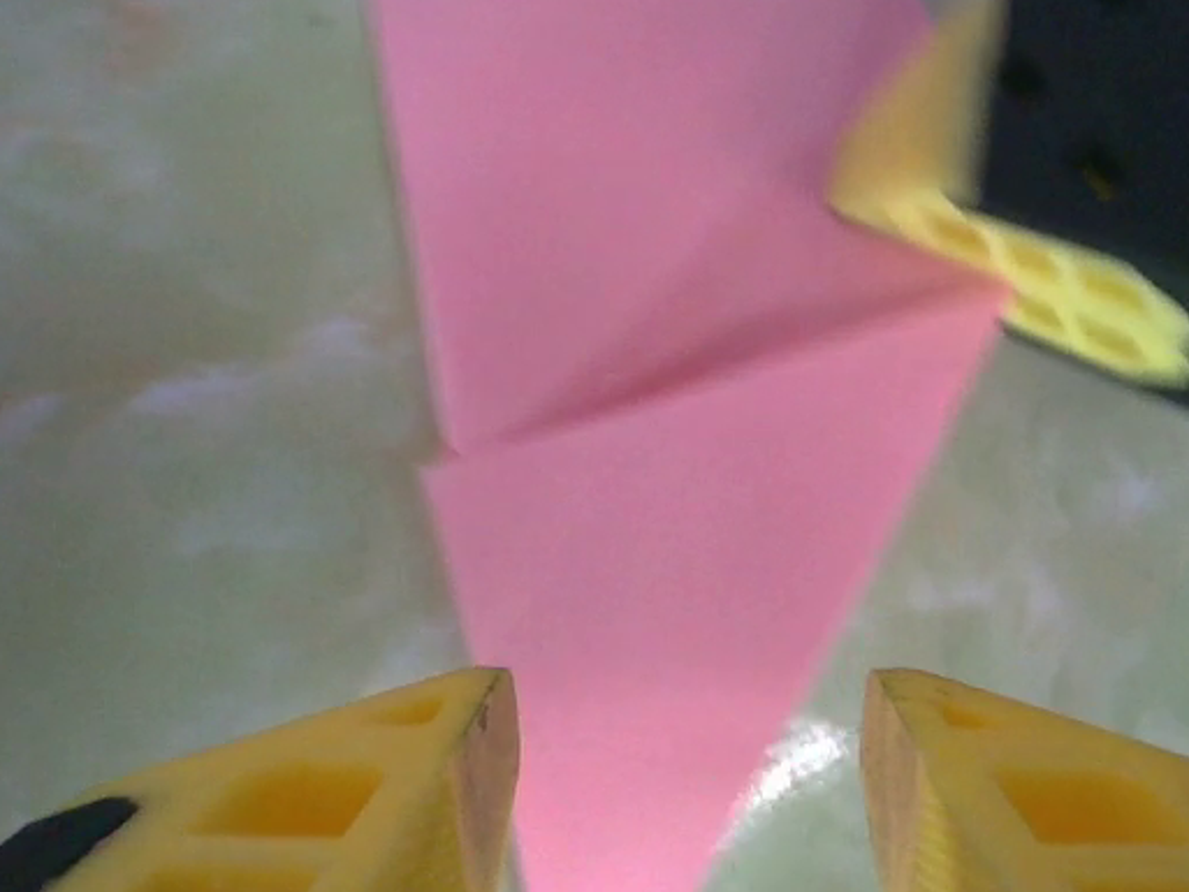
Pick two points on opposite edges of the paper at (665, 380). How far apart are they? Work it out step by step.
Physical span: about 9.3 cm
Edges: (439, 408), (985, 341)
Span in pixels = sqrt((985 - 439)^2 + (408 - 341)^2) = 550 px
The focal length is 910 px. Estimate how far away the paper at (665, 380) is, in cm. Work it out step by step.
Distance from the camera = focal length * physical span / span in pixels = 910 * 9.3 / 550 = 15.4 cm
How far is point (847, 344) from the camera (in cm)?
16.0
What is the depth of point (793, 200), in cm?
17.2
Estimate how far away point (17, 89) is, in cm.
13.5
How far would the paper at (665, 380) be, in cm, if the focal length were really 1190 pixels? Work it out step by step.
Distance from the camera = focal length * physical span / span in pixels = 1190 * 9.3 / 550 = 20.1 cm
